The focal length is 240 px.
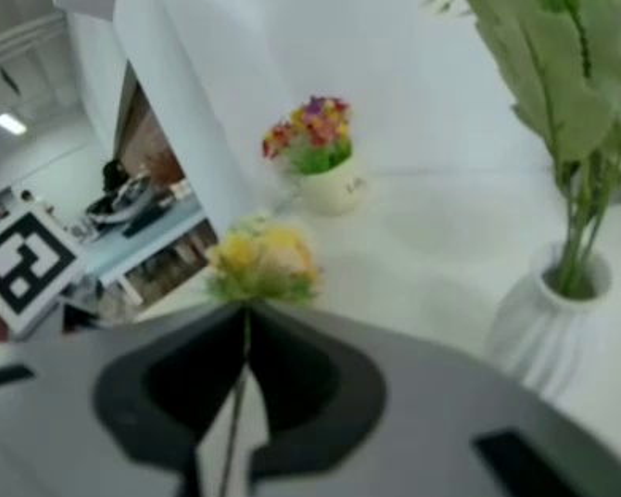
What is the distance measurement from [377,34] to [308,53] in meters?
0.143

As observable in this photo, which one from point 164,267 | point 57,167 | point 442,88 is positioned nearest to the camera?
point 442,88

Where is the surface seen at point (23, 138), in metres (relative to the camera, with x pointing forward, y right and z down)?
(2.117, -5.403, -1.721)

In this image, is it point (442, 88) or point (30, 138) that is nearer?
point (442, 88)

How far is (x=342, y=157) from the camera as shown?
393 mm

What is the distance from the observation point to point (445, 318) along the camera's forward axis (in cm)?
22.1

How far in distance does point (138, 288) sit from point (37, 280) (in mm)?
2475

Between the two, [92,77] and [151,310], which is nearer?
[151,310]

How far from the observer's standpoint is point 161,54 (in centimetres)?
33.4

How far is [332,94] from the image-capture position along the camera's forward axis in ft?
1.333

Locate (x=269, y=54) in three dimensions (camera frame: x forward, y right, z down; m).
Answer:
(0.400, -0.068, -0.411)

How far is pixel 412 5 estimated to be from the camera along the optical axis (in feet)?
0.751

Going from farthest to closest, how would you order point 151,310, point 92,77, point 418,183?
1. point 92,77
2. point 418,183
3. point 151,310

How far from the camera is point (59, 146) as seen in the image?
8.977ft

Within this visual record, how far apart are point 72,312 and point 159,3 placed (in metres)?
0.523

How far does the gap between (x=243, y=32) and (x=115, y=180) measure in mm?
2112

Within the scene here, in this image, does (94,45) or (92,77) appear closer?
(94,45)

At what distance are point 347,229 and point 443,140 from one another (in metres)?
0.214

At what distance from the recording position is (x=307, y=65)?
1.265 feet

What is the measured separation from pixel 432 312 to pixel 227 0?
62.1 cm

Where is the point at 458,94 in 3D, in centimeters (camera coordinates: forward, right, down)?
(29.3, 23.1, -20.3)

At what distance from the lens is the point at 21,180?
235.5cm

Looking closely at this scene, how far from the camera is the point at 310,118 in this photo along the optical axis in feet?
1.060
